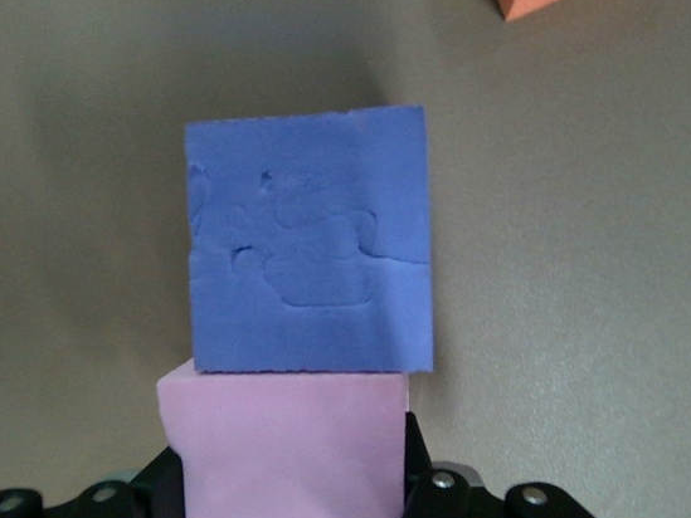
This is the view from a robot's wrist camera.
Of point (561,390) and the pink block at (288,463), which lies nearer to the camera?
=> the pink block at (288,463)
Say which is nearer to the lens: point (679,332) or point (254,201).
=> point (254,201)
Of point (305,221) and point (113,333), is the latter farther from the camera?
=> yep
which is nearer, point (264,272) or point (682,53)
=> point (264,272)
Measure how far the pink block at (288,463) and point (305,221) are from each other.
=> 2.2 inches
